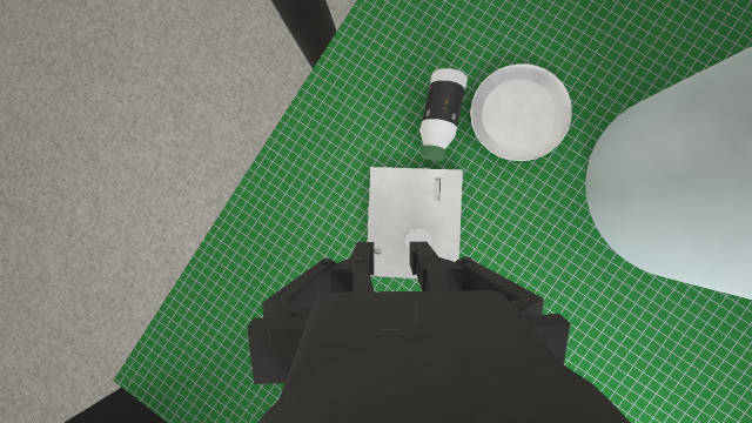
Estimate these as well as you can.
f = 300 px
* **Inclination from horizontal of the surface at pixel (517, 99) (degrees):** 0
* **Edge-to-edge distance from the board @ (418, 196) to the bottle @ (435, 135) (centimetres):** 1.0
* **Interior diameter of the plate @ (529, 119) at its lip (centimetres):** 12.7
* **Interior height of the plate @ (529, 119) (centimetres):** 0.7
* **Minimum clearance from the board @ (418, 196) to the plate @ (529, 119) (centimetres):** 4.2
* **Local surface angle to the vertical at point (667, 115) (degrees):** 1
